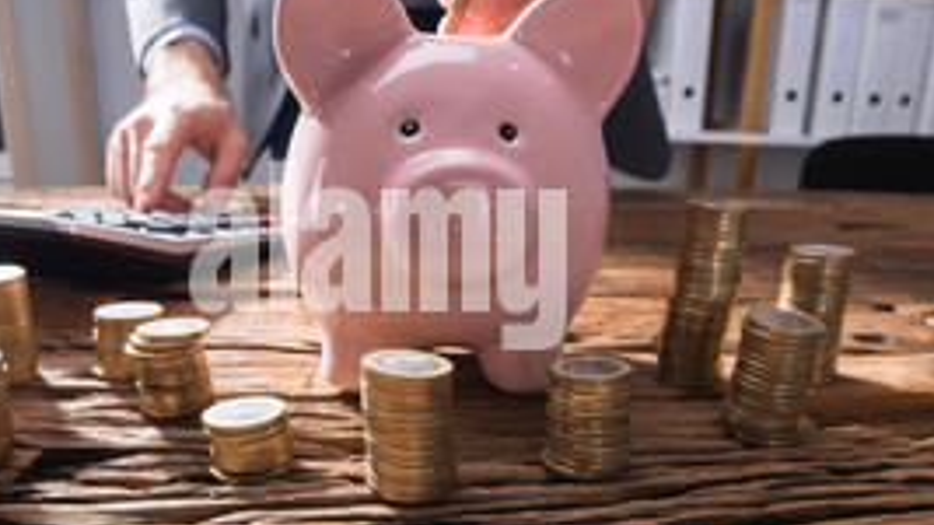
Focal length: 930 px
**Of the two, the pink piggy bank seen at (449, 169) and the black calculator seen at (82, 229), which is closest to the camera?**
The pink piggy bank.

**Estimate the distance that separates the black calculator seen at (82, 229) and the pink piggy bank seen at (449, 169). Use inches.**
About 7.0 inches.

